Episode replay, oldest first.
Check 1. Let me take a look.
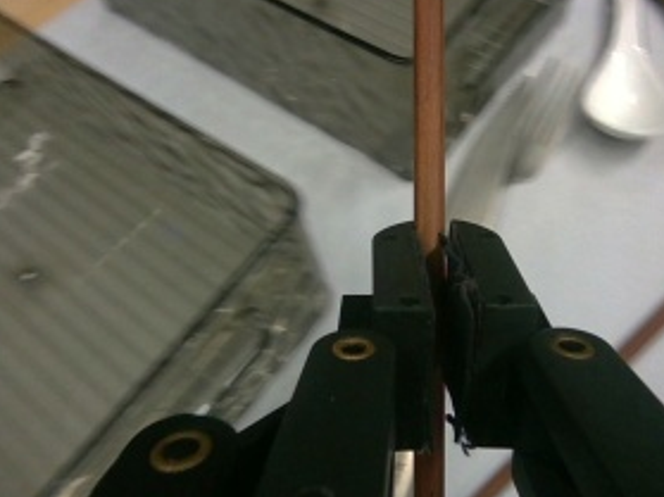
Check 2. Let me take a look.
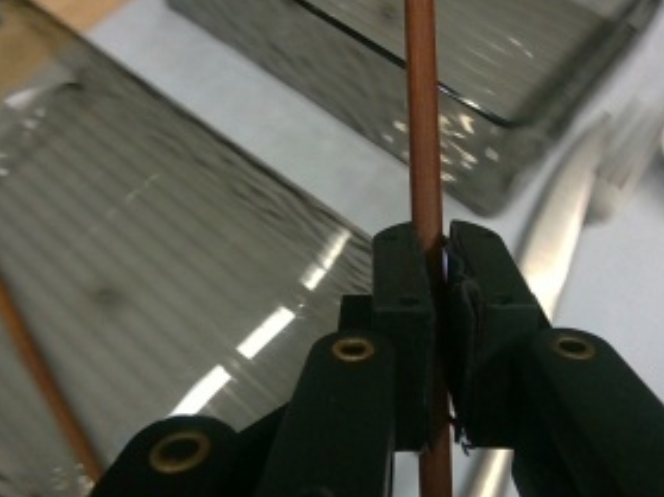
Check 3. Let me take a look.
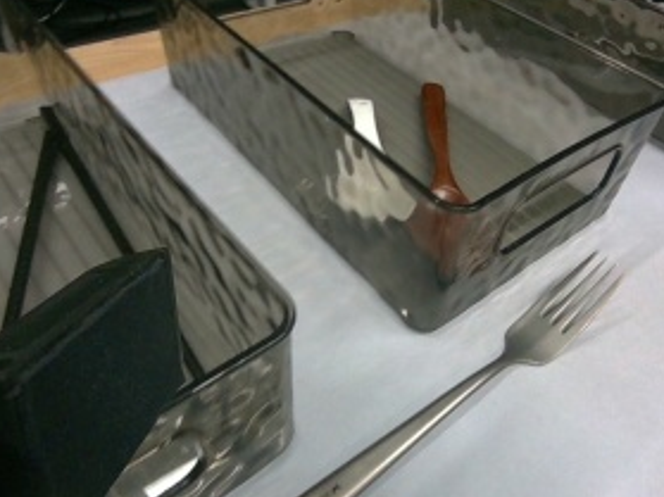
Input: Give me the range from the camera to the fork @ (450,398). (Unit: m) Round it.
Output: 0.20 meters
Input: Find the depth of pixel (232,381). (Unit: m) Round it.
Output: 0.13 meters
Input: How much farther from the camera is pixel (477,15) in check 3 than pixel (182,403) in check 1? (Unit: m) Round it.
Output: 0.14 meters
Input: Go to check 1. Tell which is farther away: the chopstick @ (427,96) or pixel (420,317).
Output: the chopstick @ (427,96)
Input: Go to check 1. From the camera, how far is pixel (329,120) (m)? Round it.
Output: 0.26 meters
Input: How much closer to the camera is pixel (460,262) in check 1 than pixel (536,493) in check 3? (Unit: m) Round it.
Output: 0.09 meters
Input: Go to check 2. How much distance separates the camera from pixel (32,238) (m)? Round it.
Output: 0.28 meters
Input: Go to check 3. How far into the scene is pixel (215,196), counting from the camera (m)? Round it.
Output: 0.28 meters
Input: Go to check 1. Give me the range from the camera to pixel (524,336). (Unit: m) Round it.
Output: 0.08 meters
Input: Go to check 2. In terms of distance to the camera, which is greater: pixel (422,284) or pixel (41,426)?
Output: pixel (41,426)
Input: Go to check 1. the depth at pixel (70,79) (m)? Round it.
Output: 0.24 meters
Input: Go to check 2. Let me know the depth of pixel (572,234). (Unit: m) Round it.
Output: 0.23 meters
